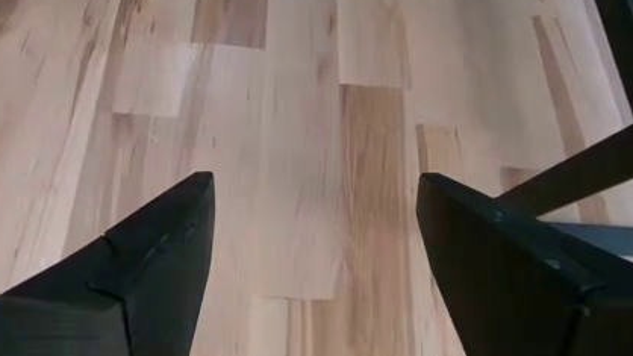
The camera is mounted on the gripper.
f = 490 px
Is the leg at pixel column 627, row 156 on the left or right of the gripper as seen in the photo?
Right
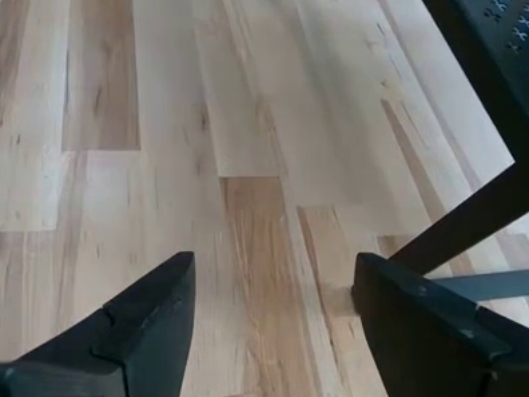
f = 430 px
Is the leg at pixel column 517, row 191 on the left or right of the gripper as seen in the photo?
Right
